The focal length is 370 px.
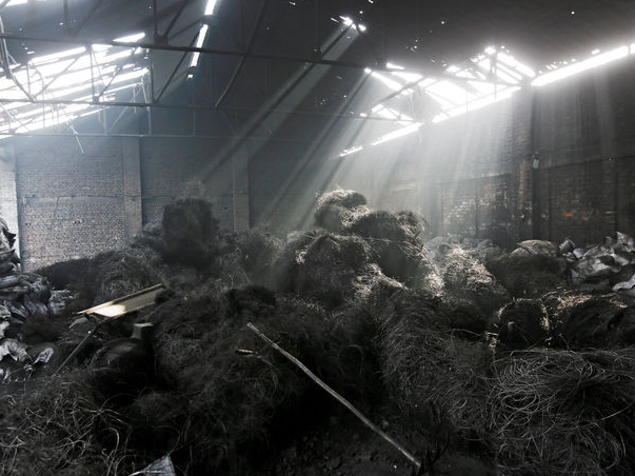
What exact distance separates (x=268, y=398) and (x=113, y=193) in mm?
13955

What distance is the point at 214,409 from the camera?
9.39 ft

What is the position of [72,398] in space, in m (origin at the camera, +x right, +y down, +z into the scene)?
(-1.80, 1.17, 2.68)

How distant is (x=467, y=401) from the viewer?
2.78 meters

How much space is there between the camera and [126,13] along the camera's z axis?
22.1 feet

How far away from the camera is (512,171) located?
995 centimetres

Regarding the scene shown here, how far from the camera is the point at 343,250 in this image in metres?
5.43

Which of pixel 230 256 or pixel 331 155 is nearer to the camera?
pixel 230 256

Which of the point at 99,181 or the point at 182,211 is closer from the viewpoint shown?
the point at 182,211

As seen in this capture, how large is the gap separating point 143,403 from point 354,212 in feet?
16.8

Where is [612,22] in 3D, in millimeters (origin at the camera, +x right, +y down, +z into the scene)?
(5180, -3812, 6777)

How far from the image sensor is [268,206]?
16315 mm

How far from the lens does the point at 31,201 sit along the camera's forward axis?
13241 mm

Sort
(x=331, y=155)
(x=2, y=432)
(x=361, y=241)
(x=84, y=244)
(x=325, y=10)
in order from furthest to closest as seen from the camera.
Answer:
(x=331, y=155) > (x=84, y=244) > (x=325, y=10) > (x=361, y=241) > (x=2, y=432)

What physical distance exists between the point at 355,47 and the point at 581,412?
29.0 ft

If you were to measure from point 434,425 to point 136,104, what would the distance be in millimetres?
9765

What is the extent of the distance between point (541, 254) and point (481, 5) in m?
4.60

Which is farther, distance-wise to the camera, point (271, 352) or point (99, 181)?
point (99, 181)

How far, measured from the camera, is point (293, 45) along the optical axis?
30.0 ft

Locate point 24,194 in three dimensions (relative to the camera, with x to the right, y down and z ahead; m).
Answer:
(-10.86, -1.63, 13.20)

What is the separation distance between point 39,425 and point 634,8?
9481 mm

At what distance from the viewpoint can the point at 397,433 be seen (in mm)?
3392

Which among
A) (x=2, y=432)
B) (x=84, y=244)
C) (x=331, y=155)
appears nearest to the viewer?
(x=2, y=432)
